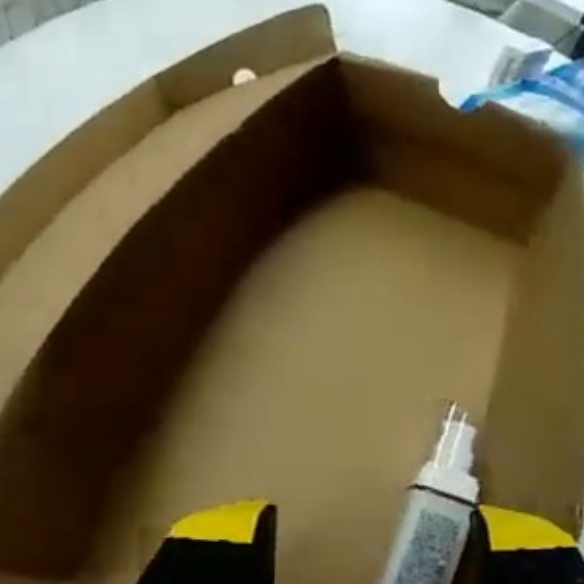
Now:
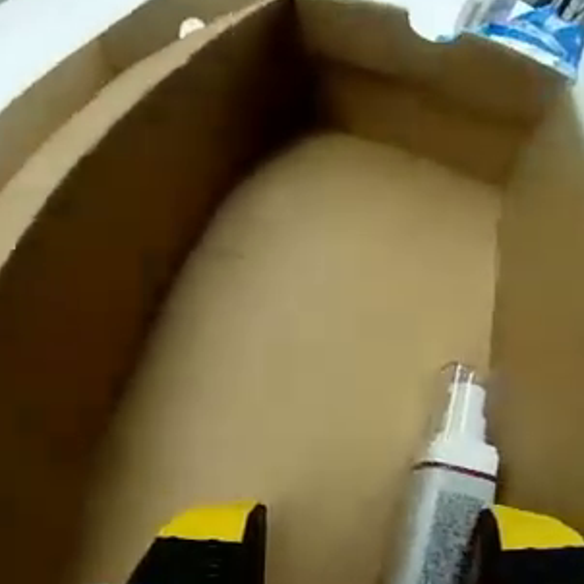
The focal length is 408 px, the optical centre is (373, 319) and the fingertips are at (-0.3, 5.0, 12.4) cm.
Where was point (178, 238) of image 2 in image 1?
[222, 279]
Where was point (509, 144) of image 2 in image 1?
[529, 205]
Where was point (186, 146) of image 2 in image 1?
[240, 197]
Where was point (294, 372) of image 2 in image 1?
[316, 399]
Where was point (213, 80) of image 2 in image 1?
[265, 135]
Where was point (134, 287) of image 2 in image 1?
[180, 317]
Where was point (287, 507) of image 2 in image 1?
[294, 510]
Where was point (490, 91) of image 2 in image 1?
[510, 157]
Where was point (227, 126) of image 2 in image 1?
[274, 177]
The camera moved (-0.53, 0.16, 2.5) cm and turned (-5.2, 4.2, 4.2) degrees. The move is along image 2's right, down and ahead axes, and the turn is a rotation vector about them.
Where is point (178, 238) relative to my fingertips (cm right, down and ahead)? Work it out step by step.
In image 1: (222, 279)
Lens distortion: too large to triangulate
Depth by eye ≈ 15.5 cm
Right of the camera ≈ -8.2 cm
Down from the camera ≈ -3.4 cm
Offset = (right, down, depth) - fingertips = (-8.2, -3.4, 15.5) - (-0.3, 5.0, 12.4) = (-7.9, -8.4, 3.1) cm
Is that point where the fingertips would close? no
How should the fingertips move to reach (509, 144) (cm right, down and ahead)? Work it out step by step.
In image 1: (529, 205)
Lens distortion: too large to triangulate
Depth by eye ≈ 21.0 cm
Right of the camera ≈ 7.8 cm
Down from the camera ≈ -10.1 cm
Offset = (right, down, depth) - fingertips = (7.8, -10.1, 21.0) - (-0.3, 5.0, 12.4) = (8.1, -15.1, 8.6) cm
Is that point where the fingertips would close? no
